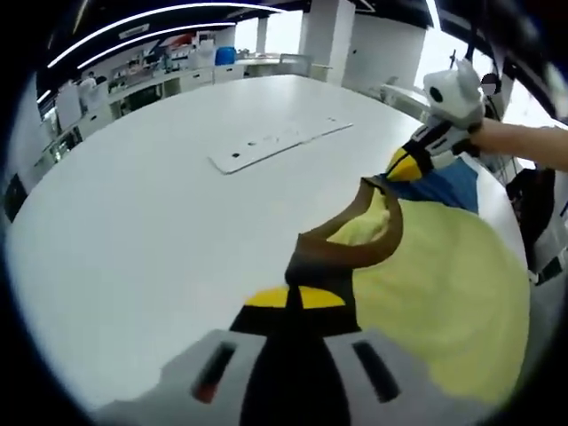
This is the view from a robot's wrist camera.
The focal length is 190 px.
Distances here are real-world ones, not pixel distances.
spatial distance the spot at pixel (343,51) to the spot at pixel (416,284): 478.3 cm
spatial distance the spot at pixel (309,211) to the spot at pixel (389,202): 8.8 cm
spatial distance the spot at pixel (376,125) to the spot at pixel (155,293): 49.8 cm
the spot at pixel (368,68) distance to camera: 346.5 cm
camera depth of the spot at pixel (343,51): 304.2 cm
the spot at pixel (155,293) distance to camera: 10.7 cm
